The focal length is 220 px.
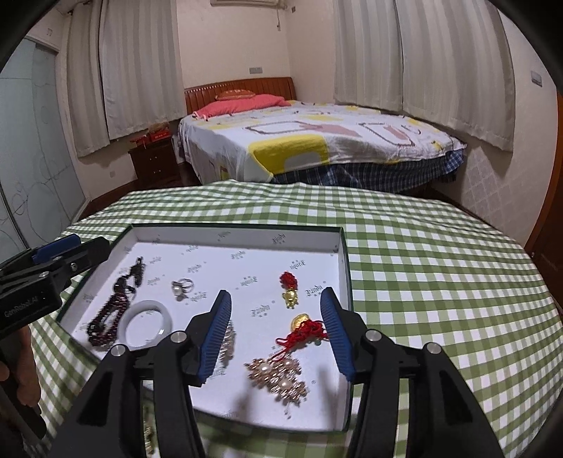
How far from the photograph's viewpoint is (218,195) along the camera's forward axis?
0.444 meters

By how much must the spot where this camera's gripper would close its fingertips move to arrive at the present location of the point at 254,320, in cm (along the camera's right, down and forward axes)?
(-2.0, 4.0, 7.1)

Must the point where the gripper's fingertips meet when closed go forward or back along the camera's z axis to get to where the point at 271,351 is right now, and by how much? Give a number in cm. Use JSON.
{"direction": "forward", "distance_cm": 4.3}

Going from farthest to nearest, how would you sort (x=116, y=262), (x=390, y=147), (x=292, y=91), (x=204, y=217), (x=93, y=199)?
1. (x=292, y=91)
2. (x=93, y=199)
3. (x=390, y=147)
4. (x=204, y=217)
5. (x=116, y=262)

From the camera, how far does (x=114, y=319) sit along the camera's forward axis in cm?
19.0

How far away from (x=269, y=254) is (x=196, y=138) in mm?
1093

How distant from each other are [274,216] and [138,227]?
0.230 m

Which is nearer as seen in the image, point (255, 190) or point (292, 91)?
point (255, 190)

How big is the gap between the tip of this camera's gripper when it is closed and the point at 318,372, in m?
0.083

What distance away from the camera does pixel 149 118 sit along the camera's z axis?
1766 millimetres

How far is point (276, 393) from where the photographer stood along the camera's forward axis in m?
0.141

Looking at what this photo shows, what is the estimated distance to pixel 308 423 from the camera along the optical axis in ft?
0.389

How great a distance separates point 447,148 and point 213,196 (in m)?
1.259

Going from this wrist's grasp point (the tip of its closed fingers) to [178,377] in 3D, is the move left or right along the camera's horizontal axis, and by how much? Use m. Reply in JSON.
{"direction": "left", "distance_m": 0.032}

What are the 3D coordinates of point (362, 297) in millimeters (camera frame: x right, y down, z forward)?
(93, 59, 209)

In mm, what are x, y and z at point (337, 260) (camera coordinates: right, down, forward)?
(77, 23, 252)

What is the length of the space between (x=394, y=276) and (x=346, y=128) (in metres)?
0.688

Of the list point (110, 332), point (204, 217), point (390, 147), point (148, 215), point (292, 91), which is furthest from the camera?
point (292, 91)

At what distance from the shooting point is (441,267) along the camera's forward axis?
225 mm

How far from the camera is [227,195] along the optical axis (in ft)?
1.455

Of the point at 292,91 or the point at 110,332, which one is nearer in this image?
the point at 110,332

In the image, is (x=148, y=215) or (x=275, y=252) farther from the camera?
(x=148, y=215)

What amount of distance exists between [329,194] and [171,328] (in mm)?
383

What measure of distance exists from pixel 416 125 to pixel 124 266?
150.4cm

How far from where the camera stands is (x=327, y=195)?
1.432ft

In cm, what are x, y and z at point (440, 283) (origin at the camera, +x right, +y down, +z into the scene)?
(20.4, 5.2, 20.4)

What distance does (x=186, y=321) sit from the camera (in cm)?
20.1
